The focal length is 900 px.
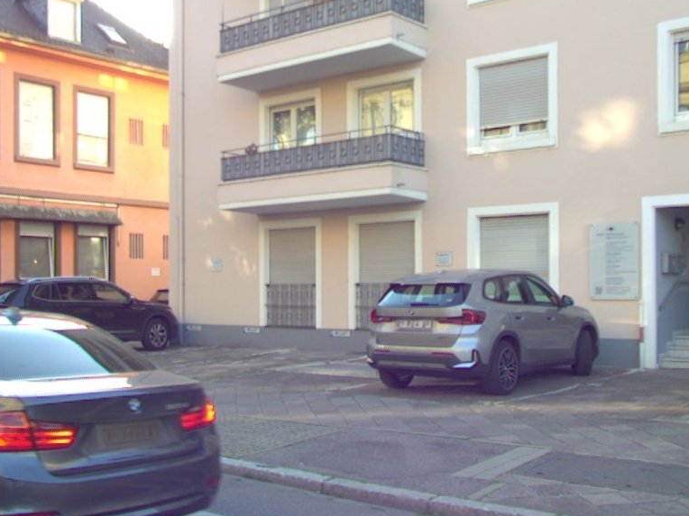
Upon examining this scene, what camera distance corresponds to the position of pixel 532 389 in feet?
40.9

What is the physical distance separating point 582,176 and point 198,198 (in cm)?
928

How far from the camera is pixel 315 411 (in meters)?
10.9

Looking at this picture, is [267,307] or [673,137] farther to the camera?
[267,307]

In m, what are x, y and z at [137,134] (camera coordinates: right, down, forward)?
(-6.69, -3.87, 28.69)

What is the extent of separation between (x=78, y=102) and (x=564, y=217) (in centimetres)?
1683

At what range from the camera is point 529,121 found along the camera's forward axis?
16.0m

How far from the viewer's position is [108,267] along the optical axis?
27.5m

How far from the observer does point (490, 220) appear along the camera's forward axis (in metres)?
16.5

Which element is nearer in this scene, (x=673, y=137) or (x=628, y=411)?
(x=628, y=411)

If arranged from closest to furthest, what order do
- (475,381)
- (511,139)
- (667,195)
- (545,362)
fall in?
(475,381)
(545,362)
(667,195)
(511,139)

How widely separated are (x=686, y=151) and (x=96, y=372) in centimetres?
1186

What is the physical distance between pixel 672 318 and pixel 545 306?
11.5ft

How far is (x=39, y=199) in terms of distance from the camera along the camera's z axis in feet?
83.5

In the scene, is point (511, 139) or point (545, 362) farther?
point (511, 139)

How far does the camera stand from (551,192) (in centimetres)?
1570

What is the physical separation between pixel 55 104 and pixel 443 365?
18716 millimetres

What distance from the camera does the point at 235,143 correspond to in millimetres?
20290

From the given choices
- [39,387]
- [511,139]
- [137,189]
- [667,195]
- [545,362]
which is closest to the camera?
[39,387]

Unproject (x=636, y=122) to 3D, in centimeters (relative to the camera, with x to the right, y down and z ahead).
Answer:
(464, -211, 1484)

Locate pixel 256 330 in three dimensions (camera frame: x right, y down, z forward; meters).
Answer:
(-1.95, 1.53, 19.59)

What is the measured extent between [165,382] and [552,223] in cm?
1182

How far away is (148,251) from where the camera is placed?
28.8 metres
